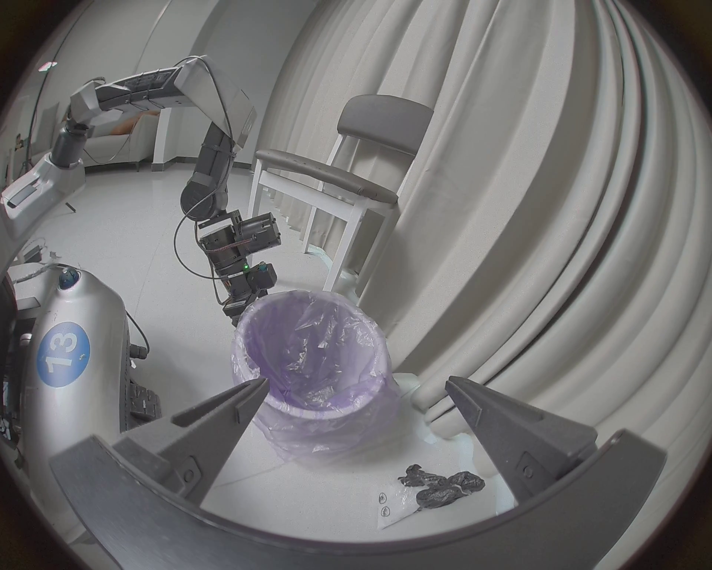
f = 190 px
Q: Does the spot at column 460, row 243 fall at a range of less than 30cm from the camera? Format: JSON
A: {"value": false}
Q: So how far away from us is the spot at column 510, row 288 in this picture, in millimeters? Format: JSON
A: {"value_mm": 354}
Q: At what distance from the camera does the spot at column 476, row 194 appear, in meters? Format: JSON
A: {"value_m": 0.388}
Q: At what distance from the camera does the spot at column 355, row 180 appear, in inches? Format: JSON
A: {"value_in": 15.0}
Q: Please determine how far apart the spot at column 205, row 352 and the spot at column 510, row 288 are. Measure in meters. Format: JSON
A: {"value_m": 0.743}
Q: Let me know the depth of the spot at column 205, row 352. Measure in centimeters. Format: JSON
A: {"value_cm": 39.7}
